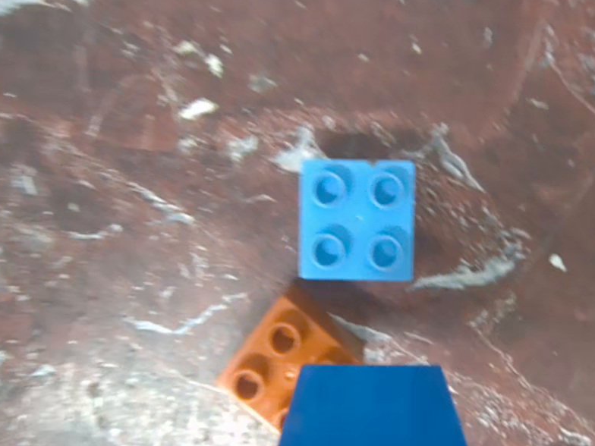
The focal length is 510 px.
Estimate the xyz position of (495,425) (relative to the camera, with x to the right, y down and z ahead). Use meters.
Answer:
(0.066, 0.063, 0.162)

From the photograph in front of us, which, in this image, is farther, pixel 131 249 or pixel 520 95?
pixel 131 249

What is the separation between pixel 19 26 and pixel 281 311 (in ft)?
0.385

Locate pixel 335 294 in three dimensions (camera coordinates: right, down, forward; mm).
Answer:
(13, 22, 166)

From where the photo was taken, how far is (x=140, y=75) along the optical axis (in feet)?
0.556

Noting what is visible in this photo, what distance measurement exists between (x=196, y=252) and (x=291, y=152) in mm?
43

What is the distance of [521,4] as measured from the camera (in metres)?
0.151

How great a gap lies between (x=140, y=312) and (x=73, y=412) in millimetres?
39

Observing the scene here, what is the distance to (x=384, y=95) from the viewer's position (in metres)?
0.159

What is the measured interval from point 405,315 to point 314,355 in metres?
0.034

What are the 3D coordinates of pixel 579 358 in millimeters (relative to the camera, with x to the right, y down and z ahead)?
(93, 42, 156)

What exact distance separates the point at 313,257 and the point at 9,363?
0.110 meters

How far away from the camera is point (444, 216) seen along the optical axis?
6.28 inches

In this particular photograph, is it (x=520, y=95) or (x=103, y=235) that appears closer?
(x=520, y=95)

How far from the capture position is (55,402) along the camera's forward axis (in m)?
0.181

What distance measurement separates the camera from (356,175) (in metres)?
0.143

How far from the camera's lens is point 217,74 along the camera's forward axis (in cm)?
16.6

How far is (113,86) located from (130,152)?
0.020m

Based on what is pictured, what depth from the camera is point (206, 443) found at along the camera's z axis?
17.5cm

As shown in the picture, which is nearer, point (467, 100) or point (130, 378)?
point (467, 100)

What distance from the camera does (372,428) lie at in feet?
0.285
